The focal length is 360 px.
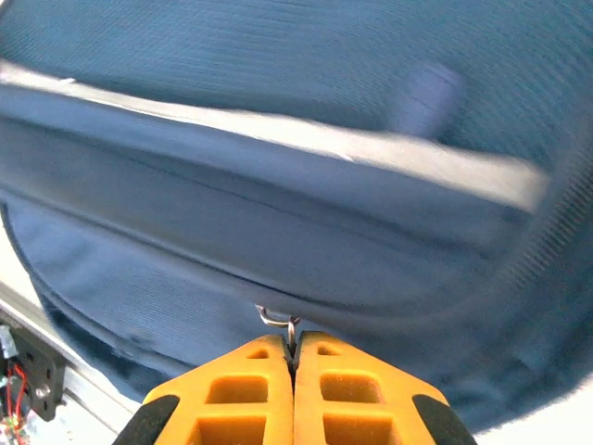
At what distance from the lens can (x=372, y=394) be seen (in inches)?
2.79

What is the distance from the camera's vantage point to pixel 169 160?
135 millimetres

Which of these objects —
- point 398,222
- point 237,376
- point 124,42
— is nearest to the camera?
point 237,376

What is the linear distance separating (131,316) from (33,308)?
299 millimetres

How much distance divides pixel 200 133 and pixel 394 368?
0.316 feet

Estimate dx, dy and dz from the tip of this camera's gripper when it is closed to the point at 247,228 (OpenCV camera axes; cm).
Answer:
(-1.8, -3.3, 3.1)

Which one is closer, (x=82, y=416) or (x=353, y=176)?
(x=353, y=176)

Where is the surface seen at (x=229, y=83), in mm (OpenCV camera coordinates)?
(-23, -46, 121)

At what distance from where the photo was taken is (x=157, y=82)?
134 mm

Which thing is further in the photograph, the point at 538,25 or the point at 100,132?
the point at 100,132

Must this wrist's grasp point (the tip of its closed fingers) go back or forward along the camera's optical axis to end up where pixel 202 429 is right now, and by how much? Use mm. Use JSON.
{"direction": "back", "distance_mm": 34}

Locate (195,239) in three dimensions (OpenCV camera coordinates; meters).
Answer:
(-0.038, 0.007, 0.134)

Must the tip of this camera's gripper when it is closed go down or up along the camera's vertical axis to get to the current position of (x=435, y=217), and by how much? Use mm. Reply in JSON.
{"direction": "up", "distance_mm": 37}

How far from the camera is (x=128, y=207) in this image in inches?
5.79

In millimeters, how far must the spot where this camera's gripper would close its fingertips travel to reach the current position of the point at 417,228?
47

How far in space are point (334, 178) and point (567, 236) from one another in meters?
0.061

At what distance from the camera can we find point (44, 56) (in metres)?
0.164

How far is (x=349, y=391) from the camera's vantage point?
73mm

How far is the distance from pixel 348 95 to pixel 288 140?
0.075ft

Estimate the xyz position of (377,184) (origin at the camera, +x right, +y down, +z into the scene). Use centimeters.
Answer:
(2.2, -1.1, 10.2)

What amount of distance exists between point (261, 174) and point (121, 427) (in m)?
0.314

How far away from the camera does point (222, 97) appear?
0.123 meters

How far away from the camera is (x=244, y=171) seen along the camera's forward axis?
4.74 inches

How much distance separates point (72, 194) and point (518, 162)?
0.171m

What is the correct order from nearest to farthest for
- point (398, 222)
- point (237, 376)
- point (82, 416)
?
point (237, 376) → point (398, 222) → point (82, 416)

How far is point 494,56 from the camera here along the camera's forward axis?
0.092 meters

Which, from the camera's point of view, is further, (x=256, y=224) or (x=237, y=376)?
(x=256, y=224)
